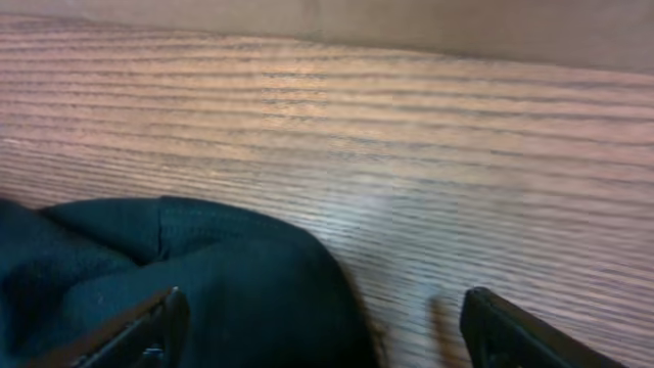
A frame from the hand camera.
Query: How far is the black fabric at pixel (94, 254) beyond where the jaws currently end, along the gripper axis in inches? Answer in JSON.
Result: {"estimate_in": 1.3}
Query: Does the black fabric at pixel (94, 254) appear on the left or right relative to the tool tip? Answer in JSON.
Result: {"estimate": "left"}
